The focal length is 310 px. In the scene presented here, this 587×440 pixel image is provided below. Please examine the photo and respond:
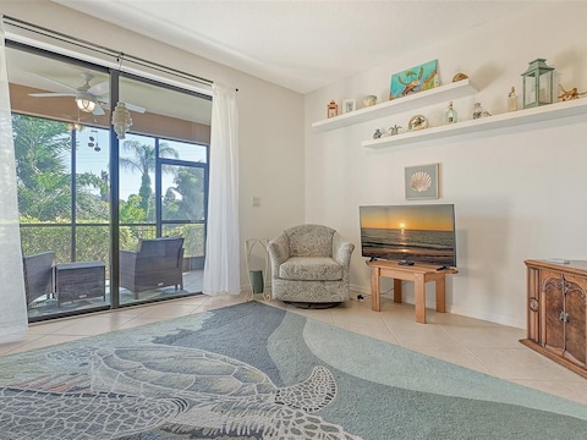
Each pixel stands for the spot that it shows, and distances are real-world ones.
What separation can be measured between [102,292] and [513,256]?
388 cm

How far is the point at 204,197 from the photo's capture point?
376 centimetres

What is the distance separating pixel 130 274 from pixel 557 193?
3.93m

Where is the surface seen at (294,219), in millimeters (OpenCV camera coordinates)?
(0, -9, 4423)

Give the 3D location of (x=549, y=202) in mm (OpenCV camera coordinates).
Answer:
(2085, -145, 2605)

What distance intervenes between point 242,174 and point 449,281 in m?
2.61

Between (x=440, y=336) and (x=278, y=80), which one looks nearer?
(x=440, y=336)

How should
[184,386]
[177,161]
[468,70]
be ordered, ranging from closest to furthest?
[184,386] < [468,70] < [177,161]

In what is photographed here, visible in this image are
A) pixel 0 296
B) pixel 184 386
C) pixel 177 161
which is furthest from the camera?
pixel 177 161

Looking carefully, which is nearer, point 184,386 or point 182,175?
point 184,386

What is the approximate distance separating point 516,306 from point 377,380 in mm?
1770

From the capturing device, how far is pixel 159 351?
7.00 ft

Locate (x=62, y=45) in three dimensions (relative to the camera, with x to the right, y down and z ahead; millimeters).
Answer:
(-1977, -1491, 2659)

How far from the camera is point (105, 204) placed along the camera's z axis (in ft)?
10.2

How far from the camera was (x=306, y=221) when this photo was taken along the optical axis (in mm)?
4531

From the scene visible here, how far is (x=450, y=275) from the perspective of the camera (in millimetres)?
3194

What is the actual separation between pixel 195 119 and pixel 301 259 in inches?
82.1

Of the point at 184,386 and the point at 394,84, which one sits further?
the point at 394,84

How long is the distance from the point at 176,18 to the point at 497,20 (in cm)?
287

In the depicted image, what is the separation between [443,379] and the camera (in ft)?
5.84

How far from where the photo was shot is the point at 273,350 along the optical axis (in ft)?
7.14

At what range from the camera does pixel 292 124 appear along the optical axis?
442 cm

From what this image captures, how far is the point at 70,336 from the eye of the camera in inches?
93.3
